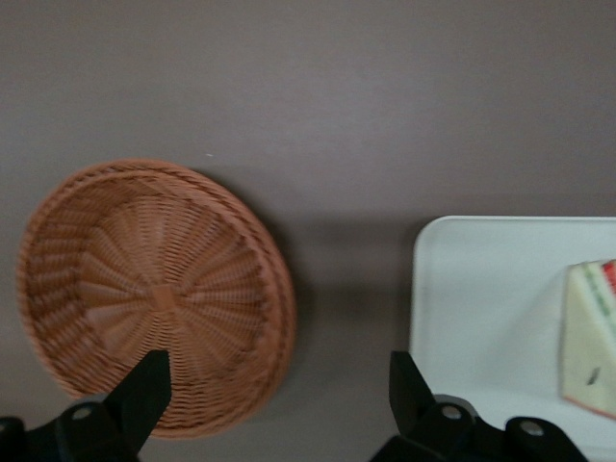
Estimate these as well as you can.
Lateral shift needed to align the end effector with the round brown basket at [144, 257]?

Maybe 16.6cm left.

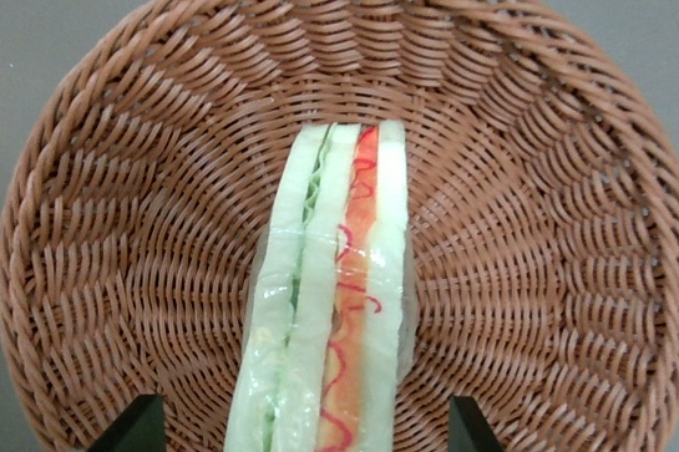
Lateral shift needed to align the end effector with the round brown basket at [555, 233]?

Maybe 11.3cm right.

